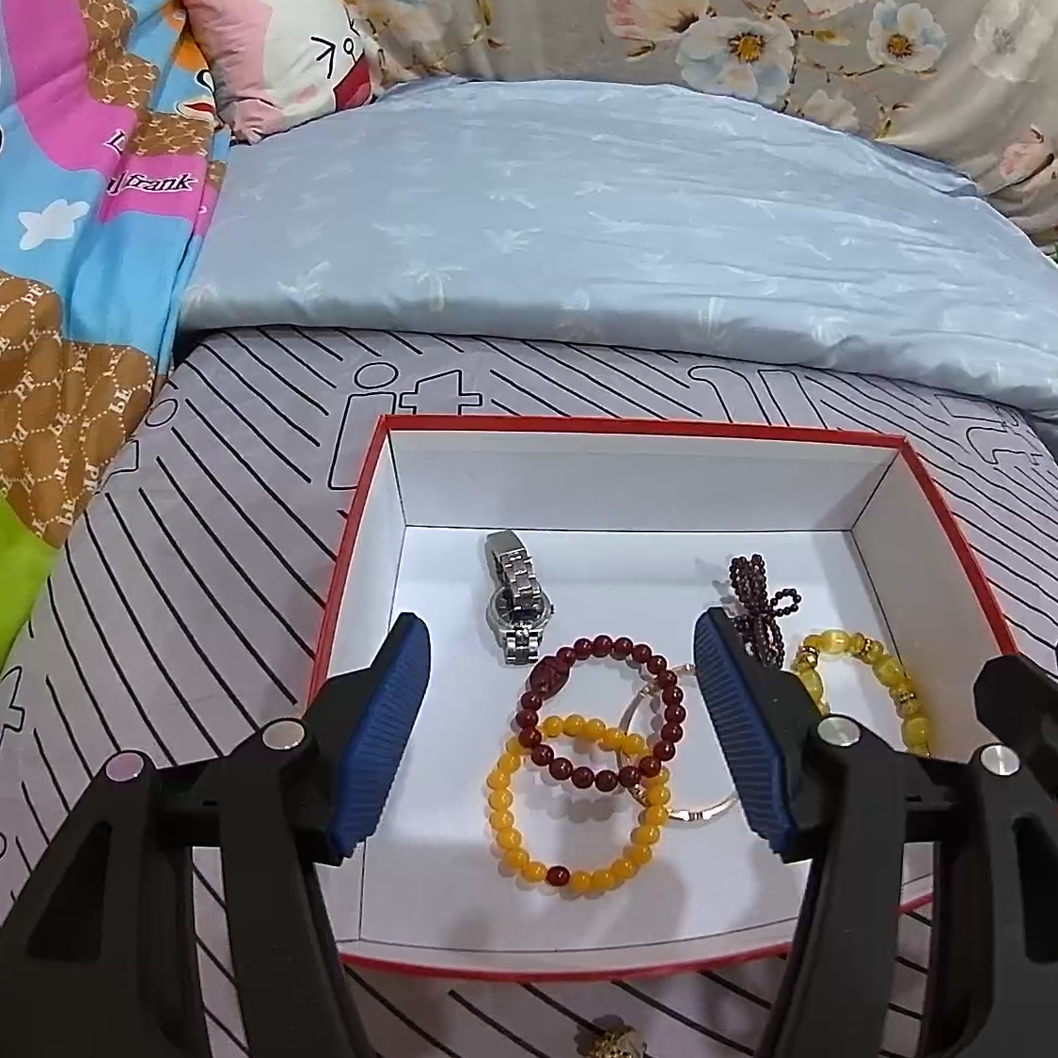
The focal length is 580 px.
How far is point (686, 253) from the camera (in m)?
0.415
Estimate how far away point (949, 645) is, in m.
0.188
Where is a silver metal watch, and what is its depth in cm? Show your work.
Pixel: (518, 611)
Edge pixels: (487, 608), (540, 586)
Size in the image = √((540 − 487)² + (608 − 586)²) = 57 px
True size ≈ 2.3 cm
Distance from the camera = focal length × true size ÷ size in the image = 580 × 2.3 ÷ 57 = 23.4 cm
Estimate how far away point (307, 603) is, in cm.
22.1
